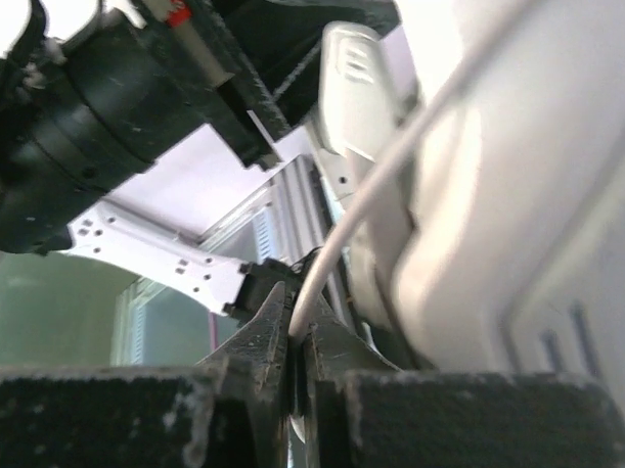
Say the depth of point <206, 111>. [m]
0.166
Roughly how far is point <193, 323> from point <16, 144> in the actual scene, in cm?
66.9
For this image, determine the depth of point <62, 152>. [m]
0.162
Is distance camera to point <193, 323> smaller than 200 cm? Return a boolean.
True
